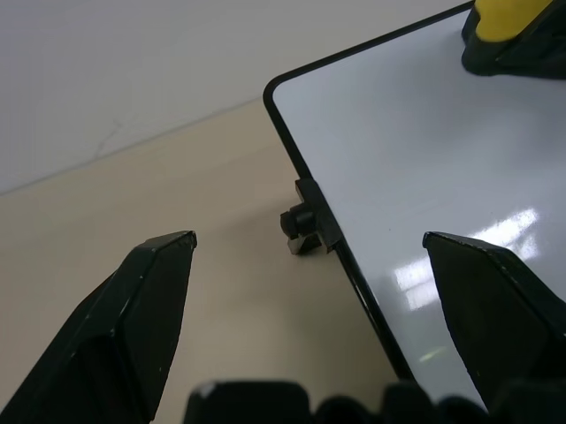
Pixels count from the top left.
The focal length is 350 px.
Pixel (303, 151) is at a depth of 0.165 meters.
The black knob @ (301, 225) lies at roughly 0.150 meters from the camera.
Pixel (425, 168) is at a depth of 0.156 meters.
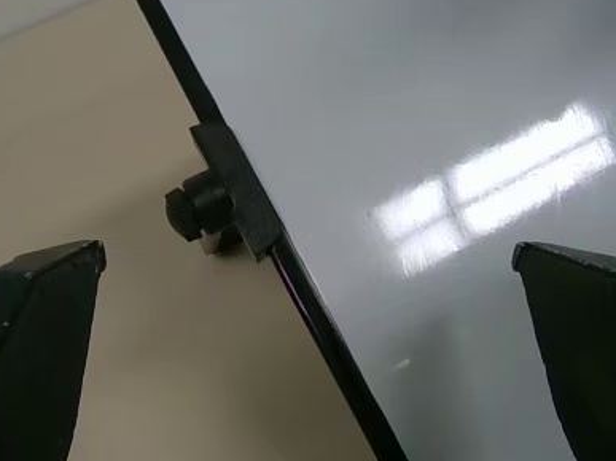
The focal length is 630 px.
The black side knob @ (202, 212) is at a depth of 0.141 meters.
Pixel (61, 422) lies at roughly 0.080 meters from the camera.
Pixel (588, 151) is at a depth of 0.144 meters.
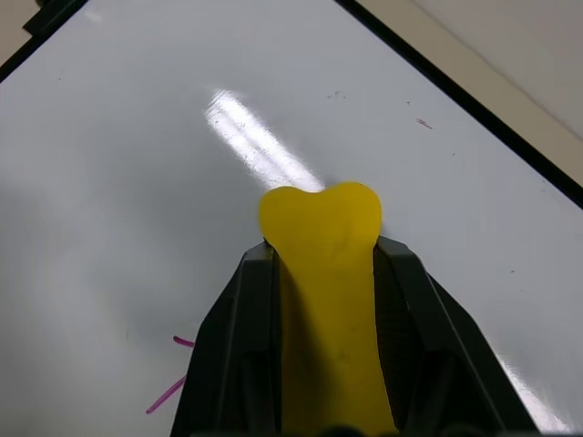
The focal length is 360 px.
Pixel (464, 78) is at a depth of 0.124 meters.
The eraser @ (322, 239) lies at roughly 0.091 meters from the camera.
Pixel (327, 120) is at a depth of 0.124 meters.
